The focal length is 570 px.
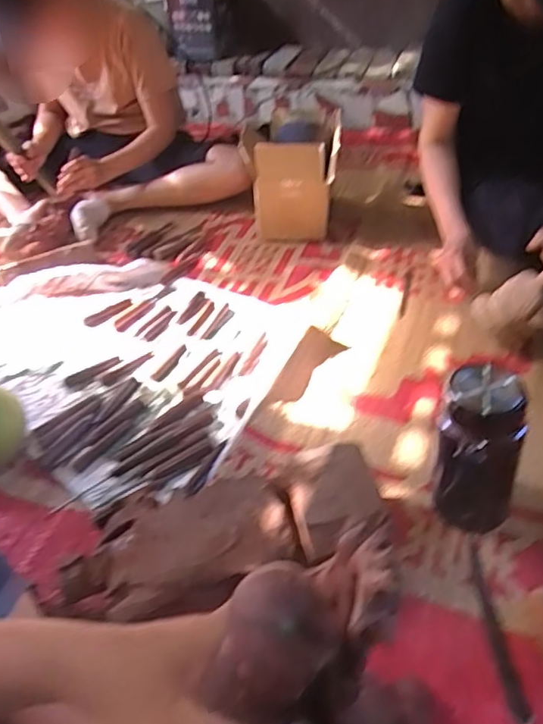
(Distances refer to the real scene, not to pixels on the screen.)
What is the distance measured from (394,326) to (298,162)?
1.367ft

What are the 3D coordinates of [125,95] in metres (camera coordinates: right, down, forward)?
(-0.386, -0.703, 1.451)

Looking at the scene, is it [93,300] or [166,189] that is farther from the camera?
[166,189]

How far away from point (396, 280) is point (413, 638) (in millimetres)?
678

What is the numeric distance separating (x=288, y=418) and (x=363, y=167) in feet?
3.237

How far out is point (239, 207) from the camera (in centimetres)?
142.3

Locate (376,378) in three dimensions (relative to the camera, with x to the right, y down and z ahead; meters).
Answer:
(0.175, 0.025, 0.952)

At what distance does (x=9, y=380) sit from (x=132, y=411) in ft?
0.853

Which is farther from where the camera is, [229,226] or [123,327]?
[229,226]

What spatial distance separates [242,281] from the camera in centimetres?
120.5

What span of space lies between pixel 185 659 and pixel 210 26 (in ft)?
6.551

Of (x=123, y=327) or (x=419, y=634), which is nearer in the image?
(x=419, y=634)

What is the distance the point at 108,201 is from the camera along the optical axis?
1.437 m

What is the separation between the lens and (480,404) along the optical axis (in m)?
0.622

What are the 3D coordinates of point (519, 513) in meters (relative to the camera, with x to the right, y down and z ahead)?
(0.316, 0.191, 0.742)

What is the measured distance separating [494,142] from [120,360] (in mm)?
865

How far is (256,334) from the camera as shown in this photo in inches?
41.30

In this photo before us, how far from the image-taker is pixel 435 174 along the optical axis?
118.0cm

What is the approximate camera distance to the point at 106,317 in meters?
1.143

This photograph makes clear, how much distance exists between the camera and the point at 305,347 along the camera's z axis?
1004 millimetres

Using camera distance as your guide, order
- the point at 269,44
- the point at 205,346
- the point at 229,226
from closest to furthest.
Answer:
the point at 205,346 → the point at 229,226 → the point at 269,44

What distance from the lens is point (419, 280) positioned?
1131 mm

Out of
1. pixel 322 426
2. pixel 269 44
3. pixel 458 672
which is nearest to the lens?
pixel 458 672
